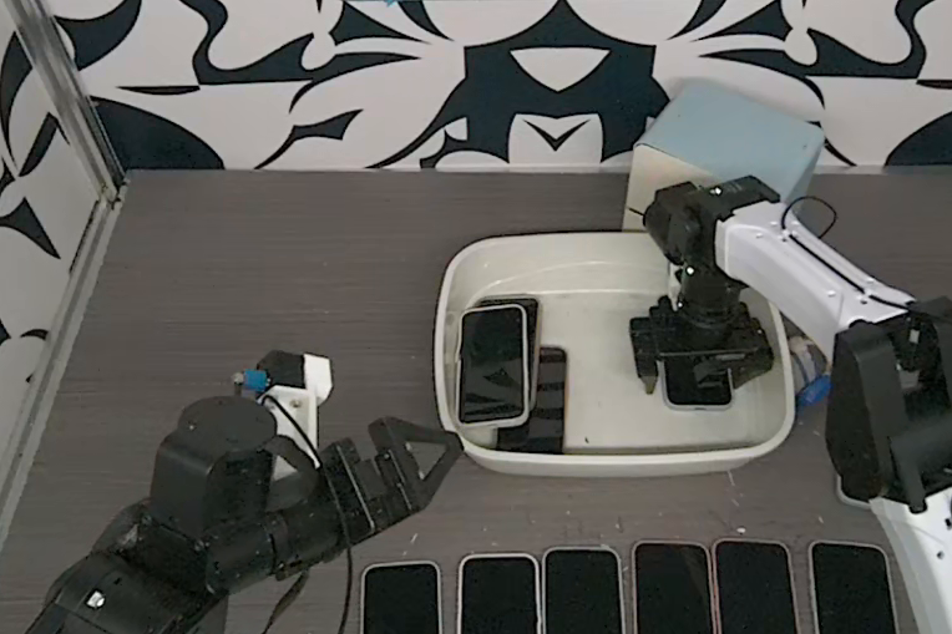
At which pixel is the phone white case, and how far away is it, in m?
(499, 594), 0.877 m
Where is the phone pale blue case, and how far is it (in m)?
(401, 605), 0.868 m
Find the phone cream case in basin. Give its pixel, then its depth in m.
(494, 340), 1.061 m
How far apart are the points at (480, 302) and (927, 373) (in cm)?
51.6
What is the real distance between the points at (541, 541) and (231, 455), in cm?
45.9
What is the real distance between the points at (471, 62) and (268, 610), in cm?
72.2
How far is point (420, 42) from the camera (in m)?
1.119
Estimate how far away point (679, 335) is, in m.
0.934
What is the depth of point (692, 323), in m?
0.912
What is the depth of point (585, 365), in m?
1.030
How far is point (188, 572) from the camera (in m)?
0.540
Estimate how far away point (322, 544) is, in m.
0.621
